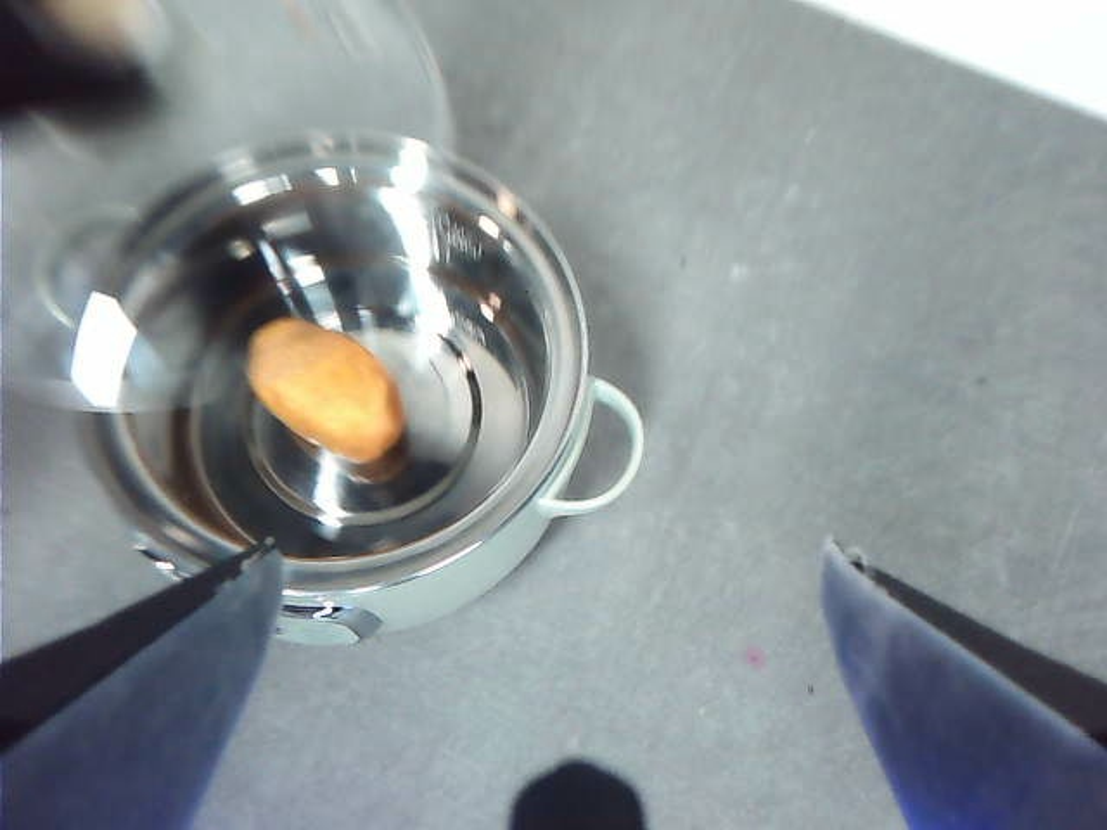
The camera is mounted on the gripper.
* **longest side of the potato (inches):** 4
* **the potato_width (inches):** 2
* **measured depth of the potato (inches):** 16
